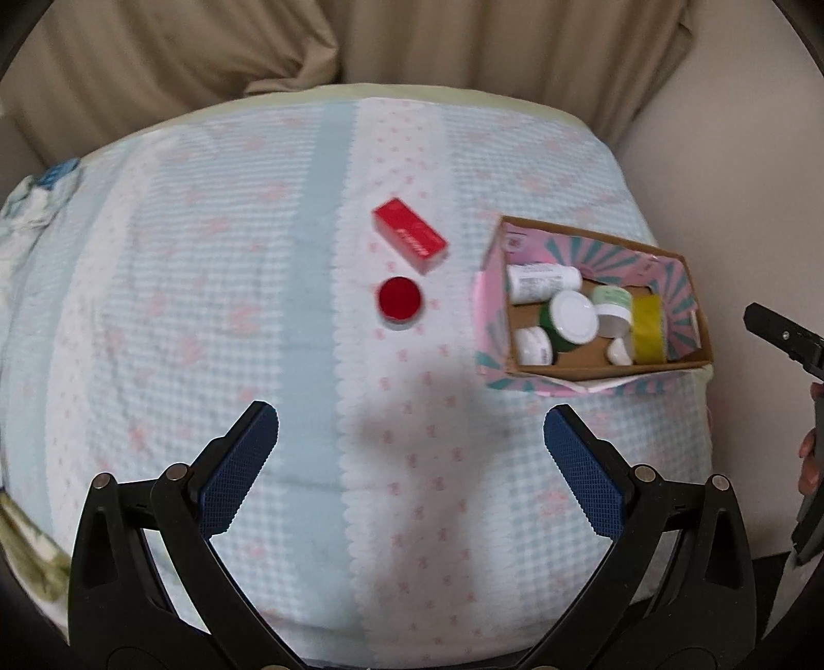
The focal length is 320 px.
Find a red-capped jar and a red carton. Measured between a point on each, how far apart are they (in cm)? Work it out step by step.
Red-capped jar: pixel (399, 299), depth ≈ 35.1 cm
Red carton: pixel (411, 235), depth ≈ 38.2 cm
Gap in the image plane ≈ 8.1 cm
Depth gap = 38.2 − 35.1 = 3.1 cm
Total distance = √(gap in the image plane² + depth gap²) = √(8.1² + 3.1²) = 8.7 cm
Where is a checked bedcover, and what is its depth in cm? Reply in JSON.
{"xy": [206, 308], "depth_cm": 35.7}
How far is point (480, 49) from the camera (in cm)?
56.8
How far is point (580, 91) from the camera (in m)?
0.627
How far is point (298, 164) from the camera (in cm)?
46.5
